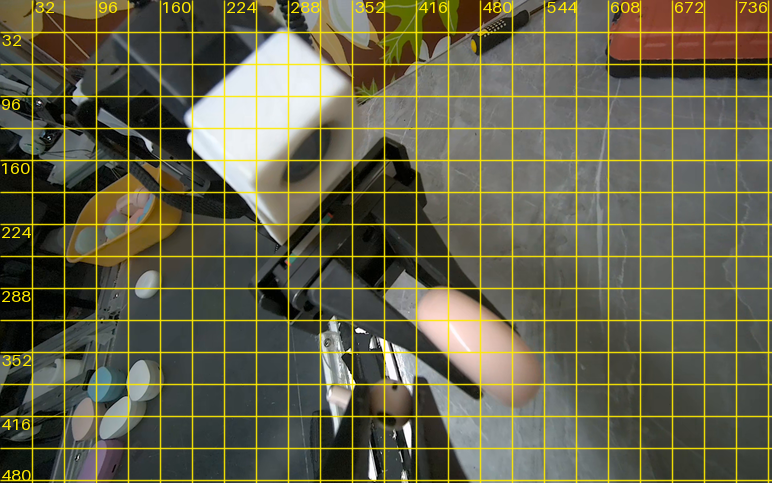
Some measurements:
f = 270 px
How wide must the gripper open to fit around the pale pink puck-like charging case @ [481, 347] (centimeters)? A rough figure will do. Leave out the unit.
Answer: 2
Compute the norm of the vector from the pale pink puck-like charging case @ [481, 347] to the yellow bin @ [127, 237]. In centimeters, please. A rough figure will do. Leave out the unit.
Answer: 69
